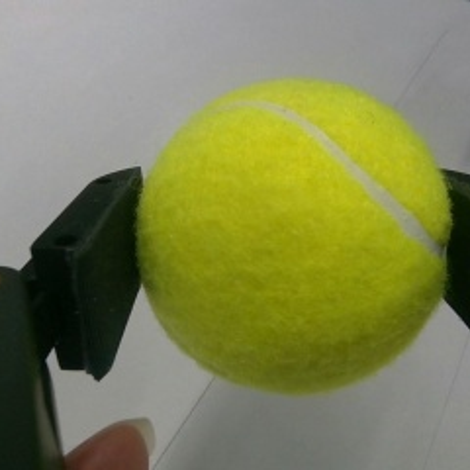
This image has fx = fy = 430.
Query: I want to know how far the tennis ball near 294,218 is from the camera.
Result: 0.079 m or so.
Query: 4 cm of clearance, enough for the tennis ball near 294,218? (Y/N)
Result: N
